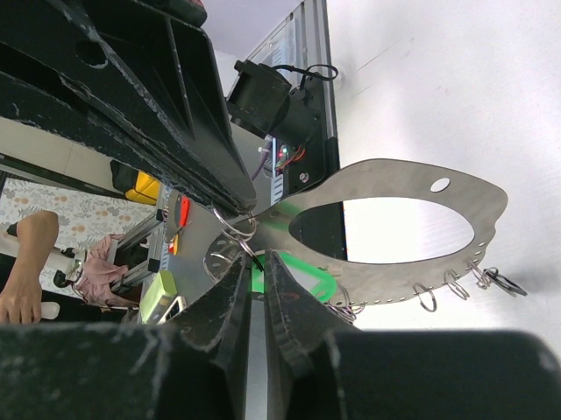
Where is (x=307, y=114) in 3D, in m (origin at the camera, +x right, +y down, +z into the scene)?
(0.037, -0.136, 0.539)

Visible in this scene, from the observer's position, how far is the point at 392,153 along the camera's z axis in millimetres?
434

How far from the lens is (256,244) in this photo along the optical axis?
0.17m

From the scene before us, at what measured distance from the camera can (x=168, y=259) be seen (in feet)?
2.60

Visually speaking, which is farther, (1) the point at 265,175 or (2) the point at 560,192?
(1) the point at 265,175

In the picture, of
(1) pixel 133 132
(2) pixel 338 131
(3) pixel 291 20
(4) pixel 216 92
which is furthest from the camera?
(3) pixel 291 20

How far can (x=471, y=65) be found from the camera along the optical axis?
39.5cm

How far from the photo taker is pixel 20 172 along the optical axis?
7.529 feet

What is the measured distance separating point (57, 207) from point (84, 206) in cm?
15.8

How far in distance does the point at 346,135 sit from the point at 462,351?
0.49m

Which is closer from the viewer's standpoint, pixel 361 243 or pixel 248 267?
pixel 248 267

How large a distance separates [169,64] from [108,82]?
0.04 m

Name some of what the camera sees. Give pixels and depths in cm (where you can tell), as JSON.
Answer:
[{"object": "keyring", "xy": [482, 278]}, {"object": "green key", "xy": [322, 286], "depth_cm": 19.5}]

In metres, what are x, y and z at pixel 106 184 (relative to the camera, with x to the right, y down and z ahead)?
(-1.213, -0.181, 2.568)

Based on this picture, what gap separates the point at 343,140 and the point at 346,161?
3.5cm

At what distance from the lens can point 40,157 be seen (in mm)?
2357

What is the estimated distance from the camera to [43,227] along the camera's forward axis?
967mm

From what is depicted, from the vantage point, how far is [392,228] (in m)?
0.40
